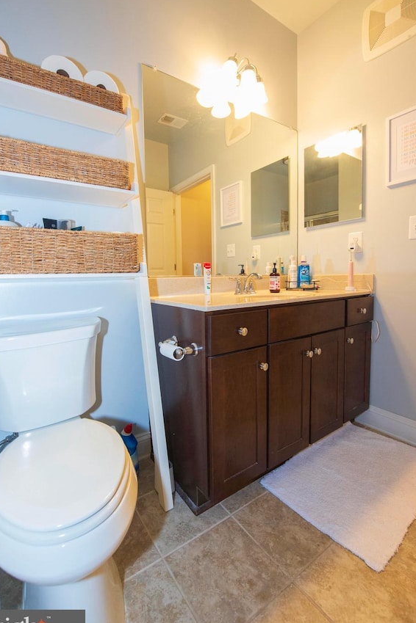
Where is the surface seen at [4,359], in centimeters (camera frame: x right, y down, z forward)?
(-68, 16, 94)

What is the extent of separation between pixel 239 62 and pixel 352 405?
7.08 feet

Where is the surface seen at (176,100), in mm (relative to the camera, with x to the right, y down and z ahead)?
(-167, -1134, 1439)

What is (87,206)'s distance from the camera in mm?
1237

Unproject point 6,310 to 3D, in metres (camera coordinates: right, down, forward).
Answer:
(-0.79, -0.01, 1.10)

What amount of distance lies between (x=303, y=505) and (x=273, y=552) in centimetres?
25

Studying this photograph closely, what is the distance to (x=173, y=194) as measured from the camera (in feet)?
4.98

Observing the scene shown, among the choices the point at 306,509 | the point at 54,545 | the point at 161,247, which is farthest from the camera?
the point at 161,247

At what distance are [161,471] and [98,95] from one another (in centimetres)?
156

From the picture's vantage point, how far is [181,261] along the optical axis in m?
1.56

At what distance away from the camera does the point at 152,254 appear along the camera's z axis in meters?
1.46

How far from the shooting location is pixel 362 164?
5.47ft

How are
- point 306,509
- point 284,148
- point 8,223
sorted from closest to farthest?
point 8,223 < point 306,509 < point 284,148

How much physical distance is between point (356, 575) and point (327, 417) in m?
0.64

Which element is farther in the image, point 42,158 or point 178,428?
point 178,428

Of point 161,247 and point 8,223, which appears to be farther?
point 161,247

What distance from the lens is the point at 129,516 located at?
2.46 ft

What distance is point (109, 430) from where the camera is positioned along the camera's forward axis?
98cm

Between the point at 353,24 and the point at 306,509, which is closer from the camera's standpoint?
the point at 306,509

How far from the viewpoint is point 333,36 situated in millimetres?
1718

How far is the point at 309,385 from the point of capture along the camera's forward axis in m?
1.39

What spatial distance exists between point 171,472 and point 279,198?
1813 millimetres

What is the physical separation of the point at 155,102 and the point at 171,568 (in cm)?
197
